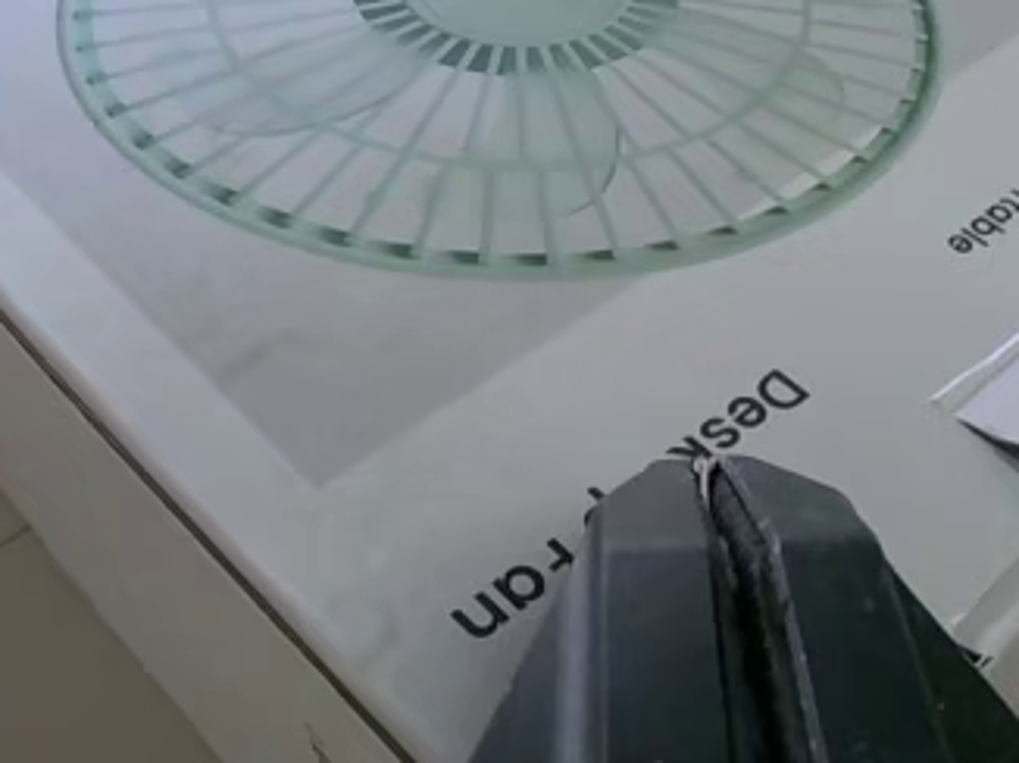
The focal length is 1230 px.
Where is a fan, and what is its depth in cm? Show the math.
Pixel: (417, 32)
Endpoints: (64, 34), (929, 34)
Apparent size = 929 - 64 = 865 px
Actual size ~ 11.1 cm
Distance from the camera = focal length * actual size / apparent size = 1230 * 11.1 / 865 = 15.8 cm
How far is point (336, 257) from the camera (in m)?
0.13
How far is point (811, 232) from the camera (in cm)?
13.9
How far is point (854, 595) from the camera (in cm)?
7.5
